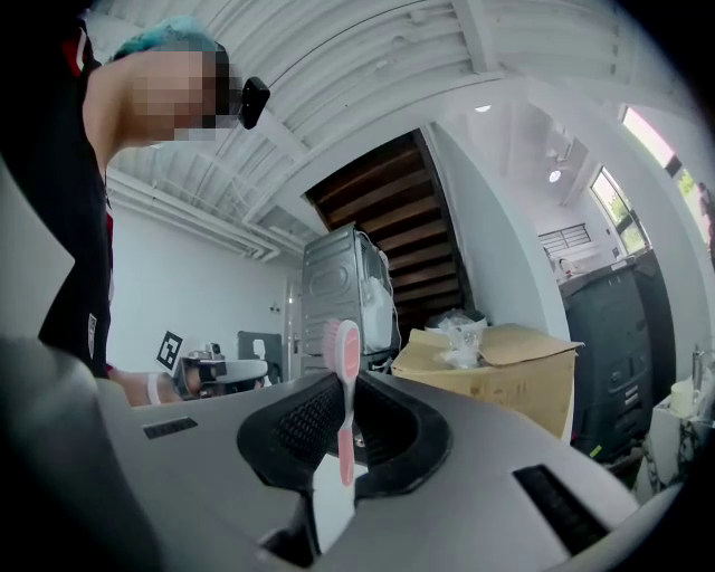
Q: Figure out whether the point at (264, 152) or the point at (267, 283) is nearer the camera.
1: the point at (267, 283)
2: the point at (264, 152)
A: 2
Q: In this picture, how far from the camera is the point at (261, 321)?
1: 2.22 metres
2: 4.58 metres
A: 1
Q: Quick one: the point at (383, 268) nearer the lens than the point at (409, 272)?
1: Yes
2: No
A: 1
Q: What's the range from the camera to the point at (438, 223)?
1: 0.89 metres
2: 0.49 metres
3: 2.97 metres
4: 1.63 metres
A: 4
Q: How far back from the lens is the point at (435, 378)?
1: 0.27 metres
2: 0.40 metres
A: 2
